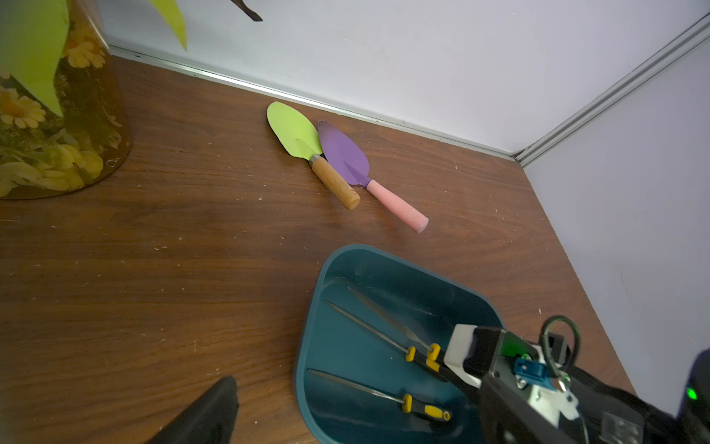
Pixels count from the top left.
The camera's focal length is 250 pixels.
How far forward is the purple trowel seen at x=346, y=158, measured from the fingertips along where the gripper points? 0.333 meters or so.
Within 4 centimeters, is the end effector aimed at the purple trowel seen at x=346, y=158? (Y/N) Y
